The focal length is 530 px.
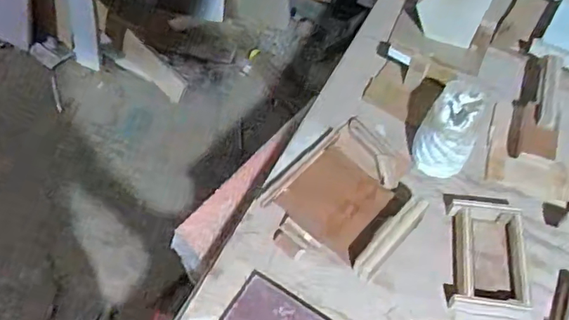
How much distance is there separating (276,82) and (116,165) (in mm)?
545

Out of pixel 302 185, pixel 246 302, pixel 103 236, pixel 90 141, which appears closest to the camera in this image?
pixel 246 302

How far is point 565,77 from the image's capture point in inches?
26.60

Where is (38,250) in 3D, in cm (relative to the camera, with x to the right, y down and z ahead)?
(-66.7, 24.7, 143.4)

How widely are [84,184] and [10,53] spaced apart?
2.016ft

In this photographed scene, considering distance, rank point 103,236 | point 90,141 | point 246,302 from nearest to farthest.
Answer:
point 246,302 < point 103,236 < point 90,141

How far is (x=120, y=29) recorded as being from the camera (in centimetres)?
169.7

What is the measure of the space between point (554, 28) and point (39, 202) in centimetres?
141.5

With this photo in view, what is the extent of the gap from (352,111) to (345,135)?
4.0cm

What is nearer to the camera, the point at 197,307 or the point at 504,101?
the point at 197,307

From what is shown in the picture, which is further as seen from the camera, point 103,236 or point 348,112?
point 103,236

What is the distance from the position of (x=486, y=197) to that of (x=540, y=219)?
69mm

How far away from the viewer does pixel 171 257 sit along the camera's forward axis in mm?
1346

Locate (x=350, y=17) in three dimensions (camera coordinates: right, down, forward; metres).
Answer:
(0.206, -0.446, 1.657)

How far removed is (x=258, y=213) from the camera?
0.611 m

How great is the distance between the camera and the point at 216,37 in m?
1.648

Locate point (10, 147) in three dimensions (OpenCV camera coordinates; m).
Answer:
(-0.909, -0.043, 1.751)

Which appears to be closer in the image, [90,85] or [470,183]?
[470,183]

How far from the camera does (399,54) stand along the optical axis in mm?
672

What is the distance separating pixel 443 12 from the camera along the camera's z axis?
68.6 centimetres

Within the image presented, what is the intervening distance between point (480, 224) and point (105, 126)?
1.308 m

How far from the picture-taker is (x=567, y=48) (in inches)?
27.12

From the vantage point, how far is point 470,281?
581 millimetres
